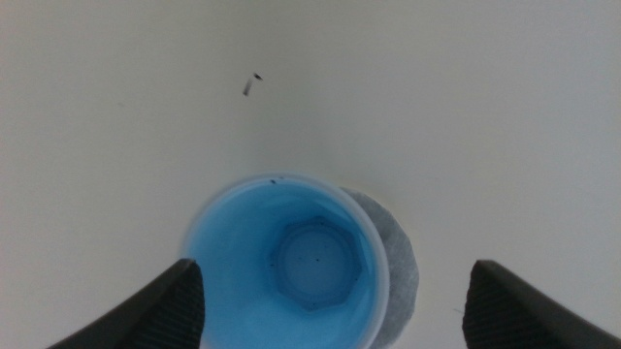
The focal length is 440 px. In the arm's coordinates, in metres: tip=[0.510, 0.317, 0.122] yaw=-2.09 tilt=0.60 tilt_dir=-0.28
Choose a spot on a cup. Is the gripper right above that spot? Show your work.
Cup: pixel (283, 245)
Spot straight below the gripper: (354, 288)
Offset right in the picture ≈ -0.034 m
Offset up in the picture ≈ 0.020 m
Picture right, in the arm's axes = (cos(yaw), sin(yaw)) = (cos(-2.09), sin(-2.09)) = (-0.496, -0.868)
Picture up, in the arm's axes = (-sin(yaw), cos(yaw)) = (0.868, -0.496)
Move = offset right * picture right + offset up * picture up = -0.034 * (-0.496, -0.868) + 0.020 * (0.868, -0.496) = (0.034, 0.020) m
New position = tip + move = (0.510, 0.317) + (0.034, 0.020) = (0.544, 0.337) m
Length of the move = sqrt(0.034^2 + 0.020^2) = 0.039 m
Lined up (within 0.02 m)? 0.039 >= 0.02, so no
